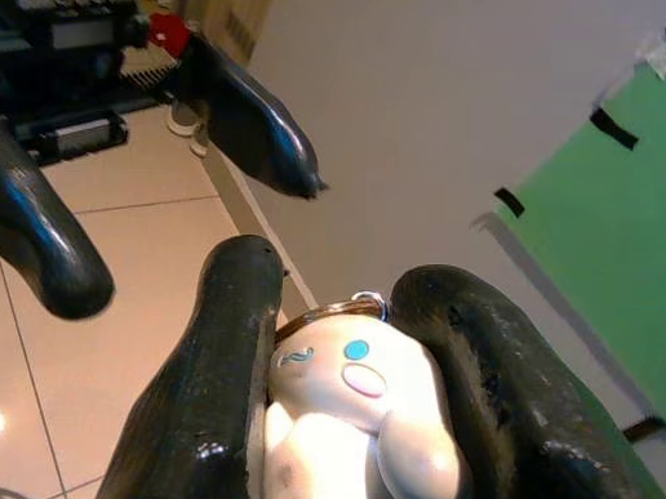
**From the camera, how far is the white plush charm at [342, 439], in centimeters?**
7.4 centimetres.

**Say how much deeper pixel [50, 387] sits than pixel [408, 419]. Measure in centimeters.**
I'd say 81.0 centimetres.

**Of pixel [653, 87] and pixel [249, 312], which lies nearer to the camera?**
Pixel [249, 312] is nearer the lens.

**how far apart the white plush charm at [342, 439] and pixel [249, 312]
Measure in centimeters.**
2.3 centimetres

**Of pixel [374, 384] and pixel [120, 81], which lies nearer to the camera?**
Pixel [374, 384], it seems.

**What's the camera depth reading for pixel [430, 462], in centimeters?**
It's about 6.8 centimetres away.

